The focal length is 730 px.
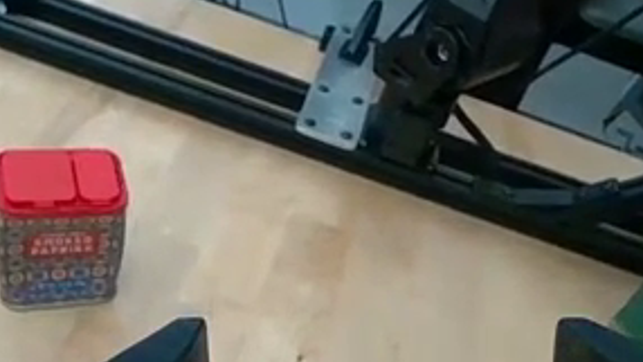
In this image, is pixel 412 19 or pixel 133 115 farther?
pixel 133 115

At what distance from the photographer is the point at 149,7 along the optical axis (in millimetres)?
677

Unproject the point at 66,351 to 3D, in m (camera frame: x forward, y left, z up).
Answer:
(0.391, 0.140, -0.094)

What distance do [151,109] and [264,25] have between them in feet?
0.608

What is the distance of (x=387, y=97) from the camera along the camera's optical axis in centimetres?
55.0

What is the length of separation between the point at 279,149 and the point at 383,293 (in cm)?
15.2

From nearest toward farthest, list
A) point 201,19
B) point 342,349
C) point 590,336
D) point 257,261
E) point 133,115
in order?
1. point 590,336
2. point 342,349
3. point 257,261
4. point 133,115
5. point 201,19

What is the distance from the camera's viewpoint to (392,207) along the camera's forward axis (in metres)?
0.563

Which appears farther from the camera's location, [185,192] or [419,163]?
[419,163]

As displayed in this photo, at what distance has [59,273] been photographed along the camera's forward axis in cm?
39.8

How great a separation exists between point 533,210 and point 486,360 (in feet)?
0.496

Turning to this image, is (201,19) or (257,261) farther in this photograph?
(201,19)

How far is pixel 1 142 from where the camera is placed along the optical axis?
0.498 meters

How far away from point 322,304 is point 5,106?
0.888 ft

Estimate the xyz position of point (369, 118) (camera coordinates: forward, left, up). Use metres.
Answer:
(0.582, -0.038, 0.049)

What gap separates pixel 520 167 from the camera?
24.18 inches

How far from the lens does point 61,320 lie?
40.6 centimetres

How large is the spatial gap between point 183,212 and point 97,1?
270 mm

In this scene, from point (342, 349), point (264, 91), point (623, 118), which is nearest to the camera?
point (342, 349)

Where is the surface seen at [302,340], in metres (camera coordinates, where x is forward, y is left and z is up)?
(0.442, 0.012, -0.098)

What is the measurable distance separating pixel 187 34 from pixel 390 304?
1.066 ft

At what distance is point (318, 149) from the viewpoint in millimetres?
576

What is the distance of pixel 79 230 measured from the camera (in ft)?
1.251
